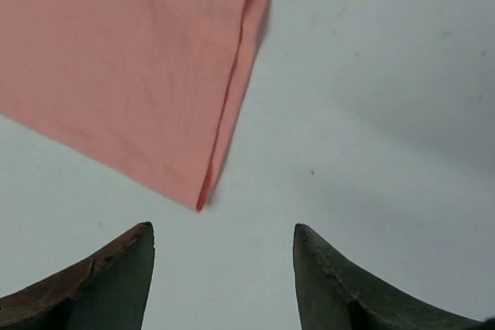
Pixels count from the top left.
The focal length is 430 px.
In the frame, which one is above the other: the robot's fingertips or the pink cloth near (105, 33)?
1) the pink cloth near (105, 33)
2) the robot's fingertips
1
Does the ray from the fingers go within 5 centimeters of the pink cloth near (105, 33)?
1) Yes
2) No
2
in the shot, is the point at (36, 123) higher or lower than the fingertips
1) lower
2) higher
2
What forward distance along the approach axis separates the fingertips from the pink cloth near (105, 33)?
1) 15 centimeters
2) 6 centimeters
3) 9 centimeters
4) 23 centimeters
1
